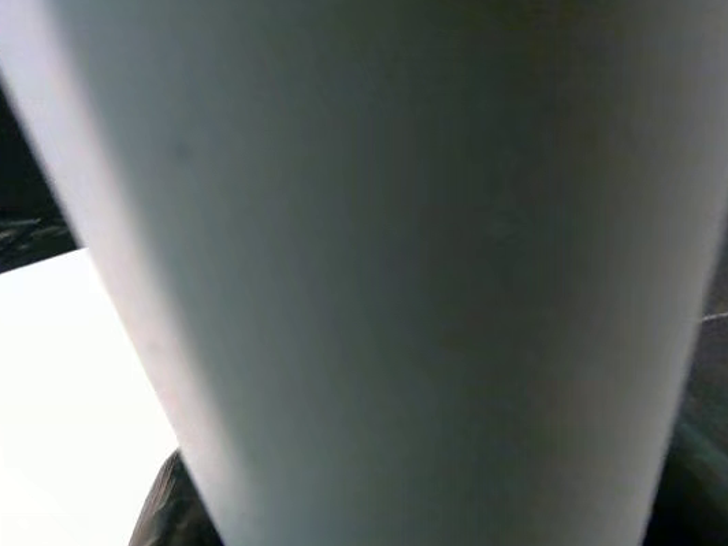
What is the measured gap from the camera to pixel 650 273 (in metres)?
0.065

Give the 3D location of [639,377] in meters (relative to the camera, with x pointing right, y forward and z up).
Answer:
(0.030, 0.062, -0.011)

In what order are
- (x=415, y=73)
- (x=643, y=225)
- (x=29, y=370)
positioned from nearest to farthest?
(x=415, y=73) < (x=643, y=225) < (x=29, y=370)

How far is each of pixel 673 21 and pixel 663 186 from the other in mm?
22

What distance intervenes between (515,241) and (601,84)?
0.045ft

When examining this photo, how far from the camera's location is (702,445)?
67 millimetres

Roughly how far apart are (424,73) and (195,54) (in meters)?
0.017

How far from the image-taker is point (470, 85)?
0.131 feet

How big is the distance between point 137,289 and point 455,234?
3.4cm

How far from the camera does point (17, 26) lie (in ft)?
0.176

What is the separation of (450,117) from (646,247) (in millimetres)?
35

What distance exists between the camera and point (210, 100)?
42 mm

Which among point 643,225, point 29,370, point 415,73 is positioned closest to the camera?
point 415,73

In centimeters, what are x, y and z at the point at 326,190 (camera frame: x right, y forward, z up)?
(-0.3, 4.3, 0.6)

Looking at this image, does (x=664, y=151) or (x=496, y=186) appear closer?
(x=496, y=186)

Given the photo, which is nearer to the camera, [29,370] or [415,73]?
[415,73]

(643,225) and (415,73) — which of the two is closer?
(415,73)

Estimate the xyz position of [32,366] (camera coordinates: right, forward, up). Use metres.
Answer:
(-0.158, 0.260, -0.044)

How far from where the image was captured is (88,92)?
0.049m

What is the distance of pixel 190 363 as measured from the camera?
0.185 feet

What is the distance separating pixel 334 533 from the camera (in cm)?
5.8

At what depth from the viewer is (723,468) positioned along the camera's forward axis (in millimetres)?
65

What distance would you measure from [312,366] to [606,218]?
0.098ft
